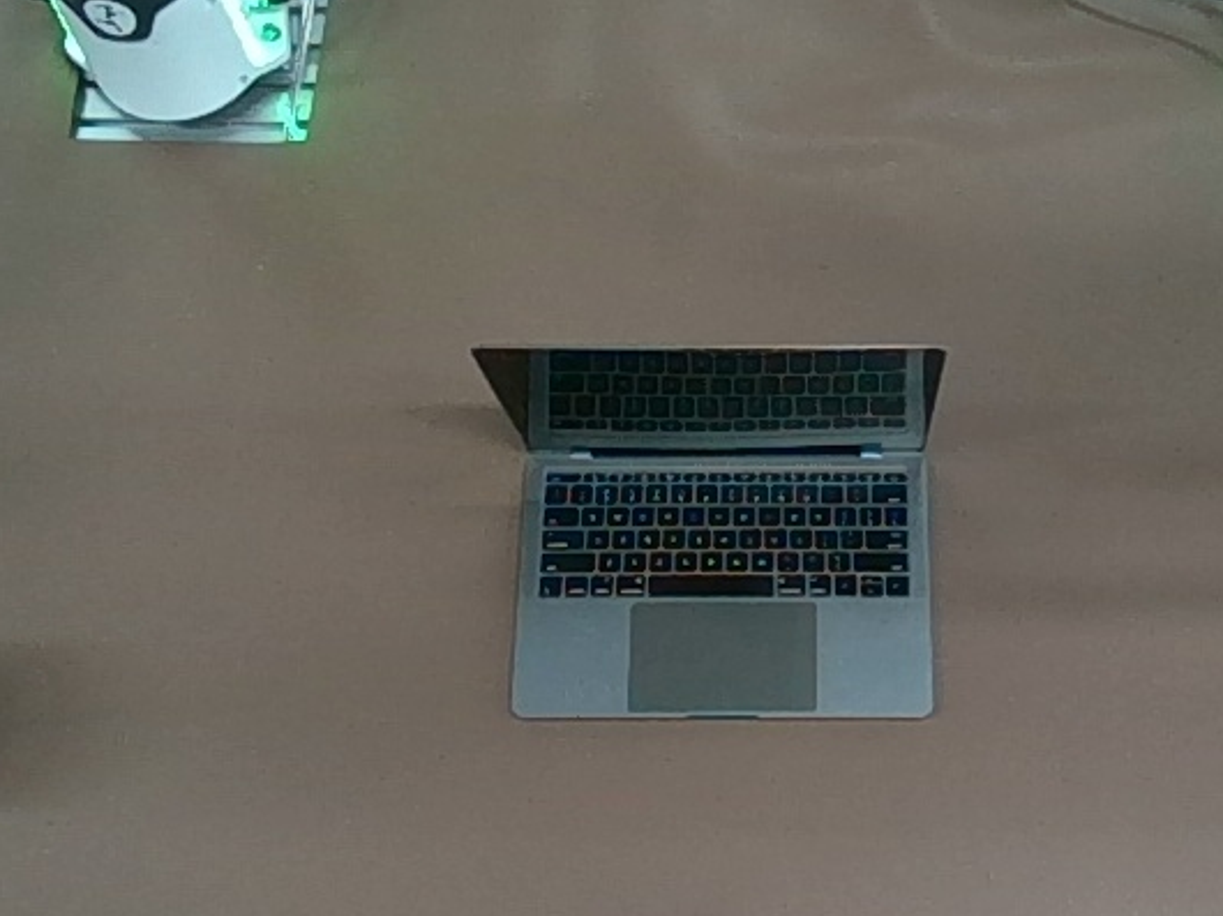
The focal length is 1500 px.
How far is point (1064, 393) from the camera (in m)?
1.182
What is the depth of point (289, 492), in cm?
114.8
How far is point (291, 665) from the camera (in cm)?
110.6
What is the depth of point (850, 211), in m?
1.214
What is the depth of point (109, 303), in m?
1.202
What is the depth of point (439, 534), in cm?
114.1
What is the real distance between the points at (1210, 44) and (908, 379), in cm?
42.9
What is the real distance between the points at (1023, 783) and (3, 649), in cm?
75.4
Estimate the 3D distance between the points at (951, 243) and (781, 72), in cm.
21.3
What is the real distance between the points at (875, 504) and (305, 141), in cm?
57.4
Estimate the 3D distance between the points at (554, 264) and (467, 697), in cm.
36.8
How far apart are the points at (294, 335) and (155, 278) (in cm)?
13.0
